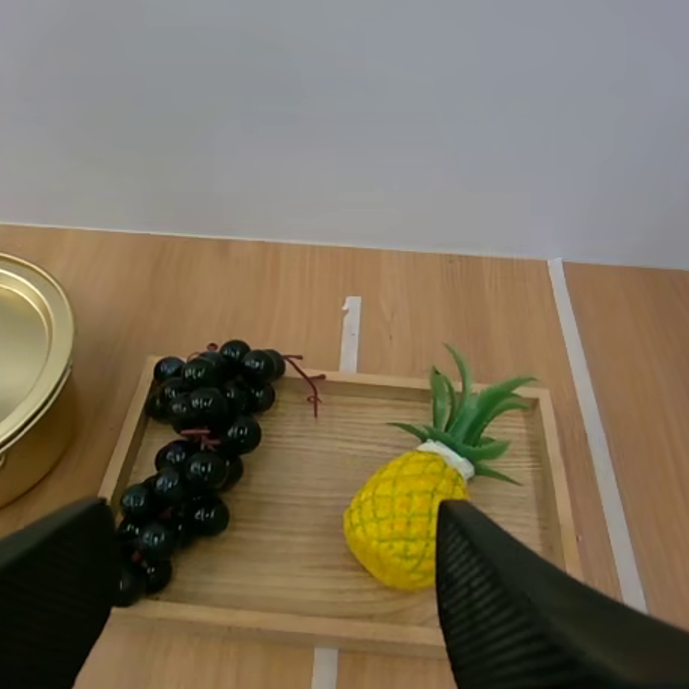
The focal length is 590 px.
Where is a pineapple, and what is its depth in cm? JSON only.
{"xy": [391, 515], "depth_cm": 27.3}
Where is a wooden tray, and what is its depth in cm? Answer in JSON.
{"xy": [282, 578], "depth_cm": 31.1}
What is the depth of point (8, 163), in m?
0.448
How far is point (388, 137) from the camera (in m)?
0.408
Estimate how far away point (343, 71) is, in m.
0.372
